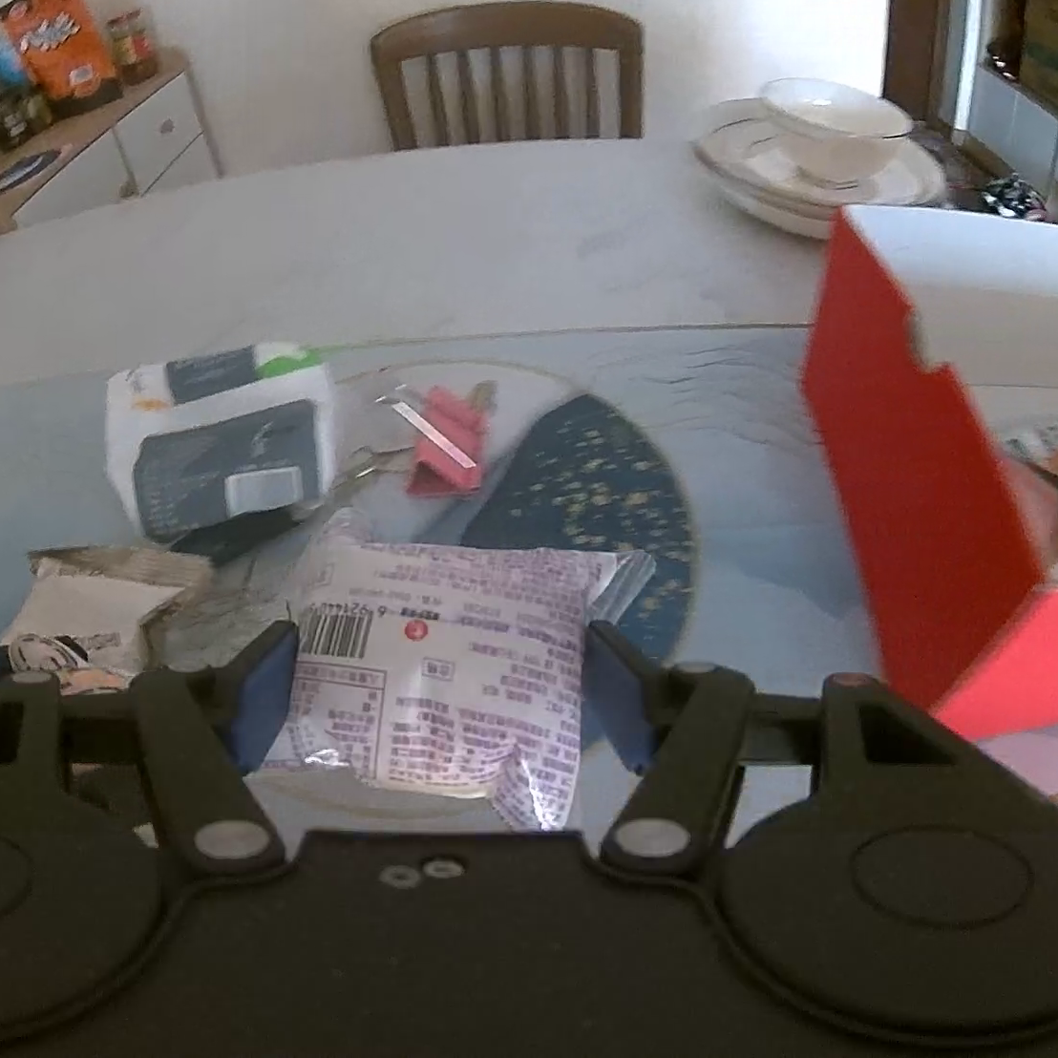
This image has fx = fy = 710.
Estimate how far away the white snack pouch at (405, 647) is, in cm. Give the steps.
Real size ≈ 5.8 cm
Edges: (297, 621), (581, 691)
Apparent size = √((581 - 297)² + (691 - 621)²) = 292 px
Distance from the camera = focal length × real size / apparent size = 710 × 5.8 / 292 = 14.1 cm
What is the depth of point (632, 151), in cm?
56.7
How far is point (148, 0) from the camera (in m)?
1.02
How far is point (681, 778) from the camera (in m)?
0.07
